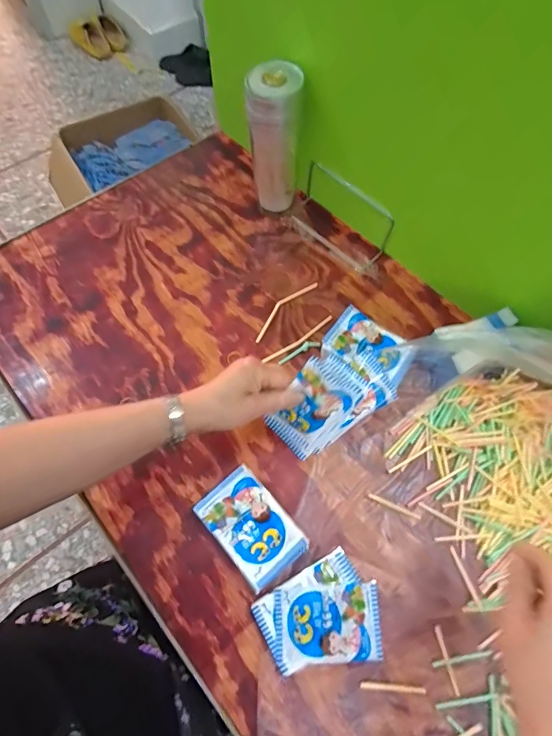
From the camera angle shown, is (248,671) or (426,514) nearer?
(248,671)

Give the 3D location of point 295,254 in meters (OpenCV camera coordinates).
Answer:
(0.028, -0.166, 0.617)

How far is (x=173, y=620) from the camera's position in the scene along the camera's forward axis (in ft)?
1.40

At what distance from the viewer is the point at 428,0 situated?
0.63m

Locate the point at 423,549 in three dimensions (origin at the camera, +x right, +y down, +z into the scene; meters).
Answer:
(0.160, 0.197, 0.458)

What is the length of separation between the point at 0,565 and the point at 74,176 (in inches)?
39.47

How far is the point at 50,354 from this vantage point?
0.55 meters

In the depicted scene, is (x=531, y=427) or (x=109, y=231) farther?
(x=109, y=231)

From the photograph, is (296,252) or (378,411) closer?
(378,411)

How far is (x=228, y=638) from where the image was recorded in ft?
1.38

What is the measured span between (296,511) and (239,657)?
0.484 ft

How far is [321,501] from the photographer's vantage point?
47.4 centimetres

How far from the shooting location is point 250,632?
42.3 centimetres

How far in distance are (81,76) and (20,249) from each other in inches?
55.08

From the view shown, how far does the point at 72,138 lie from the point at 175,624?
1.07 m

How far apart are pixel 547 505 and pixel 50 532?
1052 millimetres

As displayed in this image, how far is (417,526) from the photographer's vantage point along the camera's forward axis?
18.67 inches

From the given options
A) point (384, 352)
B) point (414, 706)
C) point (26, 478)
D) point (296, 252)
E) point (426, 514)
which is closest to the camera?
point (26, 478)

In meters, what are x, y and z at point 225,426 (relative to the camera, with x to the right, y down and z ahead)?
(-0.050, 0.058, 0.418)

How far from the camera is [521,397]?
1.630 feet

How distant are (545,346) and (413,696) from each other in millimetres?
367

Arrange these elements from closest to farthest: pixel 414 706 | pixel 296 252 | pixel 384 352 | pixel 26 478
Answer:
pixel 26 478, pixel 414 706, pixel 384 352, pixel 296 252

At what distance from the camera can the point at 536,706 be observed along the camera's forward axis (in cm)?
28.0
